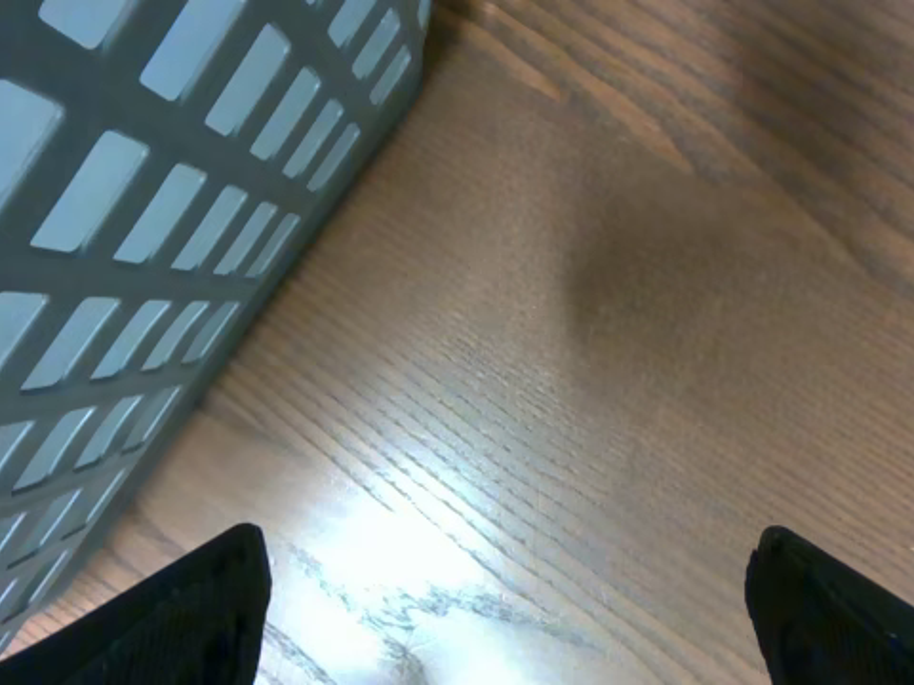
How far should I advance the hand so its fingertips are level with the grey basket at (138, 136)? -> 5.4cm
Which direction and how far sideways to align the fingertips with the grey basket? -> Left: 7.0cm
